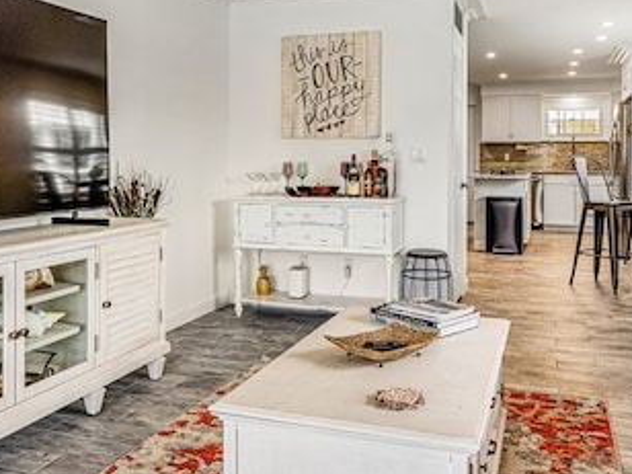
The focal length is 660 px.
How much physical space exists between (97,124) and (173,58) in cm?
127

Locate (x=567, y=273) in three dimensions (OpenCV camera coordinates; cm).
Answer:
(257, 36, 686)

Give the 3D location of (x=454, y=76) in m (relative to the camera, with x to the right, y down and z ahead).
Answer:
(1.05, -1.23, 4.93)

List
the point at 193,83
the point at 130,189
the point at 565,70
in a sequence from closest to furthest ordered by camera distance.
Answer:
the point at 130,189
the point at 193,83
the point at 565,70

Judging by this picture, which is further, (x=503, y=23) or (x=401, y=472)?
(x=503, y=23)

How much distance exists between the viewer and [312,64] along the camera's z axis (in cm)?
506

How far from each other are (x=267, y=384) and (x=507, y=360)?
2.37m

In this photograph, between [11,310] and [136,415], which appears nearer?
[11,310]

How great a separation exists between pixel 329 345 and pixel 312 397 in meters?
0.51

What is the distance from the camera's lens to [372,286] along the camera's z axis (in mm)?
5088

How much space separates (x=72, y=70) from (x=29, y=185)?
0.63 meters

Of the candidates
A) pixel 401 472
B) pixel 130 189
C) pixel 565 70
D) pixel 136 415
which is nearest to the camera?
pixel 401 472

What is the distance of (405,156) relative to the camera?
4.94 meters

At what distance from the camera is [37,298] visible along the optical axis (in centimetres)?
279

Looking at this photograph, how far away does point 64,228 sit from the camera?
3.12 meters

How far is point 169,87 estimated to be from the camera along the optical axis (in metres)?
4.44

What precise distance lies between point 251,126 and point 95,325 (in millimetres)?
2629

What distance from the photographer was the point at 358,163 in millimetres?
4996

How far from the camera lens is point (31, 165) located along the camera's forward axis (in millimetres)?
2977

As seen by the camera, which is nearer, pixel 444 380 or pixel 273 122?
pixel 444 380

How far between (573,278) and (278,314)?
3.11m

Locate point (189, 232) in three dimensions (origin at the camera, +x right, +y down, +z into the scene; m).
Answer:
(-0.92, -0.04, 4.80)

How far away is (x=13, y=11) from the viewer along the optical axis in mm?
2829
